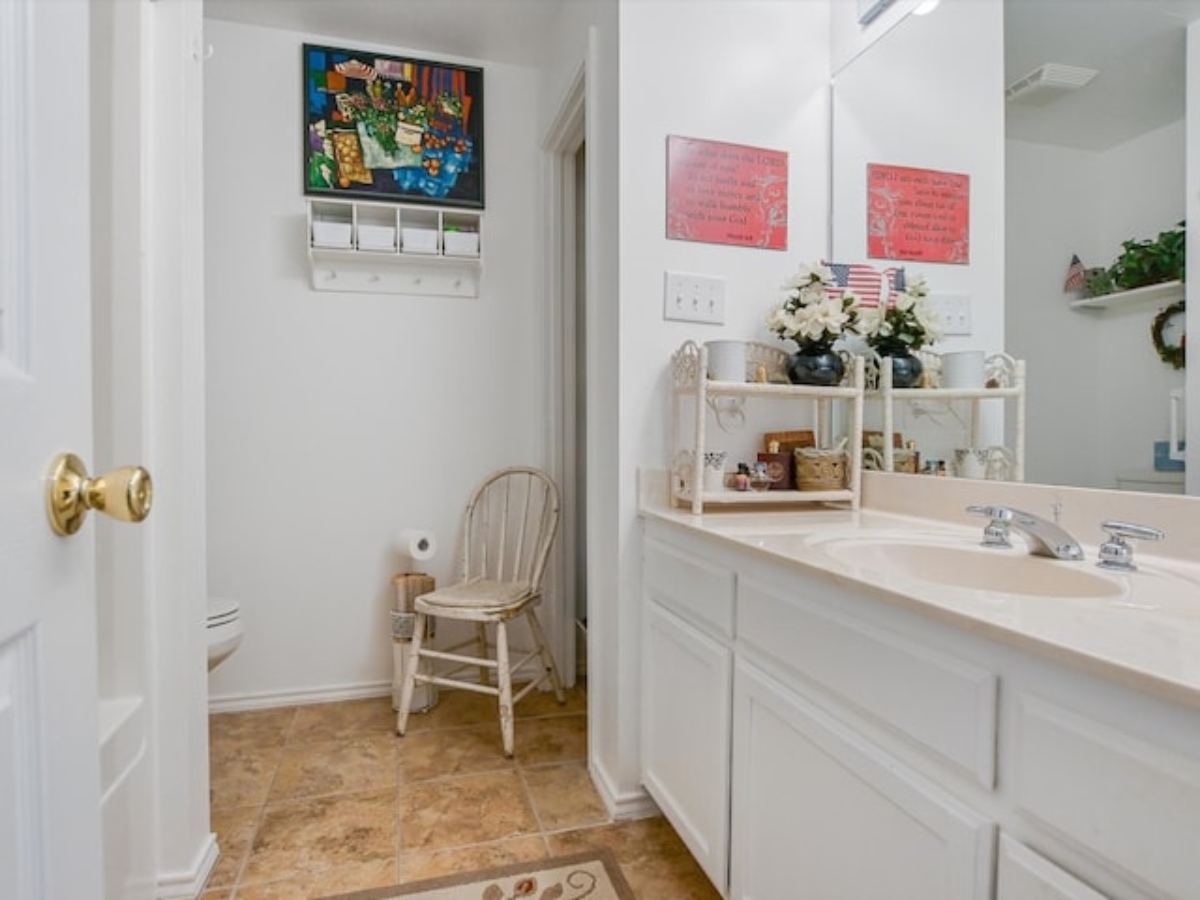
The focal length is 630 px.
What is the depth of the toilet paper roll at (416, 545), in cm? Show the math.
Edges: (395, 545), (436, 545)
Actual size ≈ 15.3 cm
Size in pixels = 436 - 395 = 41 px
Depth = focal length * actual size / size in pixels = 630 * 15.3 / 41 = 235.1 cm
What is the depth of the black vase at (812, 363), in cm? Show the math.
Edges: (786, 366), (845, 366)
Actual size ≈ 15.2 cm
Size in pixels = 845 - 786 = 59 px
Depth = focal length * actual size / size in pixels = 630 * 15.2 / 59 = 162.3 cm
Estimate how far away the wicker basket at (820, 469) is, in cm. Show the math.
Edges: (794, 469), (847, 469)
Actual size ≈ 13.9 cm
Size in pixels = 847 - 794 = 53 px
Depth = focal length * actual size / size in pixels = 630 * 13.9 / 53 = 165.2 cm
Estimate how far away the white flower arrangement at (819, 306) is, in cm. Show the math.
Edges: (782, 341), (842, 288)
Actual size ≈ 20.2 cm
Size in pixels = sqrt((842 - 782)^2 + (341 - 288)^2) = 80 px
Depth = focal length * actual size / size in pixels = 630 * 20.2 / 80 = 159.1 cm
